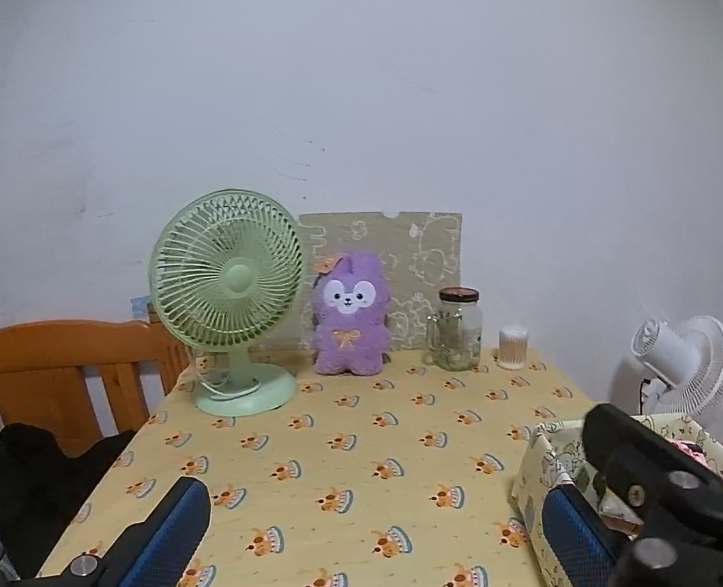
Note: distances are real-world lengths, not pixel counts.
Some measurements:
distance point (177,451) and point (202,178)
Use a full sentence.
The segment joining point (177,451) and point (202,178) has a length of 51.1 cm.
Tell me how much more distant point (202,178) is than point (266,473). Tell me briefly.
The range offset of point (202,178) beyond point (266,473) is 30.2 cm.
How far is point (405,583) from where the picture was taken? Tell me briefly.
Point (405,583) is at a depth of 26.2 cm.
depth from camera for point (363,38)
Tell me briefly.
The camera depth at point (363,38) is 68.8 cm.
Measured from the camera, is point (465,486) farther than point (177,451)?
no
